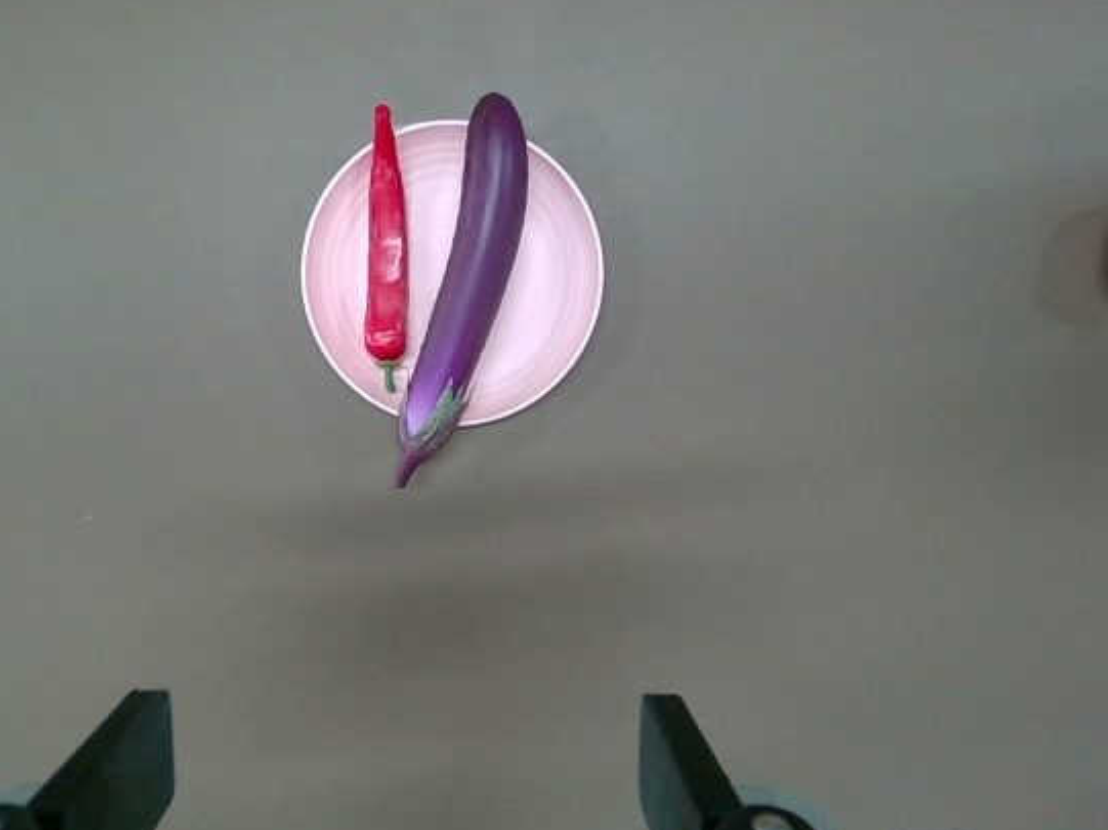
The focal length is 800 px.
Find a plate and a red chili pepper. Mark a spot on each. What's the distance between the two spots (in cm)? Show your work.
Plate: at (545, 320), depth ≈ 53.1 cm
Red chili pepper: at (386, 263), depth ≈ 51.2 cm
Gap in the image plane ≈ 11.1 cm
Depth gap = 53.1 - 51.2 = 1.9 cm
Straight-line distance = √(gap in the image plane² + depth gap²) = √(11.1² + 1.9²) = 11.3 cm
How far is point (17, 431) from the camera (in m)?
0.56
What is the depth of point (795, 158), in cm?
52.6
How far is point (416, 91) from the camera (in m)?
0.53
